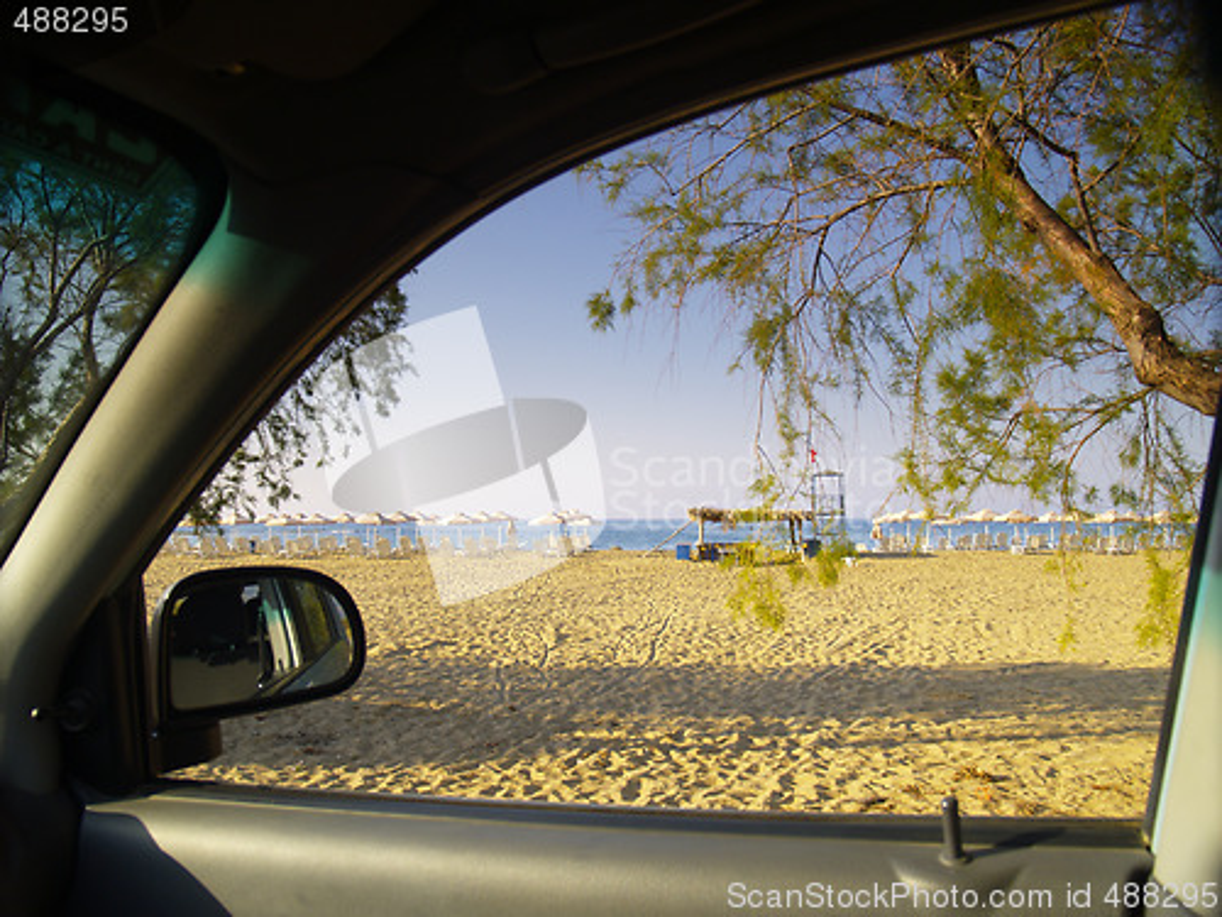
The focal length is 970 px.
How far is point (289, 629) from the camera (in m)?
0.978
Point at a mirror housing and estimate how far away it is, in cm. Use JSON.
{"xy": [248, 649], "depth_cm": 95.1}
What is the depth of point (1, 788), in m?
0.903
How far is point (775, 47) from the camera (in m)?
0.864
